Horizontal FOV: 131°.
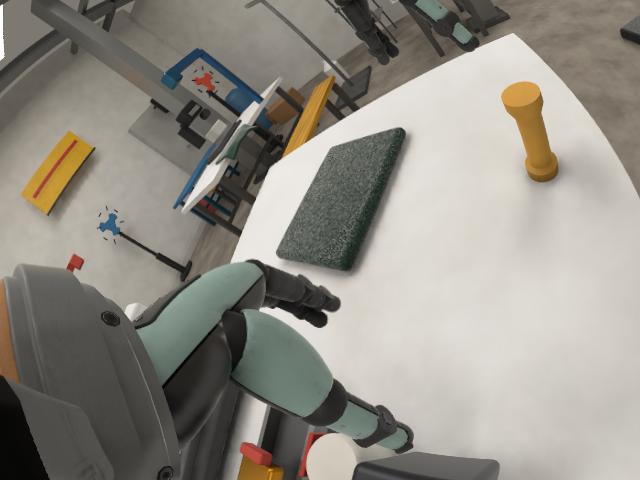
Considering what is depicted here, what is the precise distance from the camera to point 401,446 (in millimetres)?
92

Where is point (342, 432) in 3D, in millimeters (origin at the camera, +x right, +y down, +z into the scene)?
(8, 70, 85)

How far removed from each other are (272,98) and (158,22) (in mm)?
3642

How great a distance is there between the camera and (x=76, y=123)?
3.431 meters

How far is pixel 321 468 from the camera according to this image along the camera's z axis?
22.9 centimetres

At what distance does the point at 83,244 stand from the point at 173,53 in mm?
4975

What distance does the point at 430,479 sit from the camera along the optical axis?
0.116 metres

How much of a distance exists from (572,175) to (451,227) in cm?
19.8

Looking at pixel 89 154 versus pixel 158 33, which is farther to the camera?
pixel 158 33

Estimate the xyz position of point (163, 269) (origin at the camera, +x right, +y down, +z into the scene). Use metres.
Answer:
(-2.724, 0.513, 4.341)

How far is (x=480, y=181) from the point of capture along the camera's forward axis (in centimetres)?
37.2

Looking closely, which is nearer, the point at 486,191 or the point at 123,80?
the point at 486,191

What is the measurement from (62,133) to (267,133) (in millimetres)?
3894

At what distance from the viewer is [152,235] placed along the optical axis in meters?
4.316

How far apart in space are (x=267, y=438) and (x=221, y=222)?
2755 millimetres

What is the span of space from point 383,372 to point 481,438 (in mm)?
158

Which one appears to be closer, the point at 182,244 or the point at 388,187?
the point at 388,187

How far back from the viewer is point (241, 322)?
0.248 feet

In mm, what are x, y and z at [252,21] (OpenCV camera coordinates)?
(-1412, -4570, 4498)

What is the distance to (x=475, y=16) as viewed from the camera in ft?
5.586

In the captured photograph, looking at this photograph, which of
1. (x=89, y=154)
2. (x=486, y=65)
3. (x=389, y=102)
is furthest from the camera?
(x=89, y=154)

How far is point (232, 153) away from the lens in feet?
7.319

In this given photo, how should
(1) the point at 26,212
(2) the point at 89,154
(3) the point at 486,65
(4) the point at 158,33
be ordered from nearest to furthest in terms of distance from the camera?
1. (3) the point at 486,65
2. (1) the point at 26,212
3. (2) the point at 89,154
4. (4) the point at 158,33
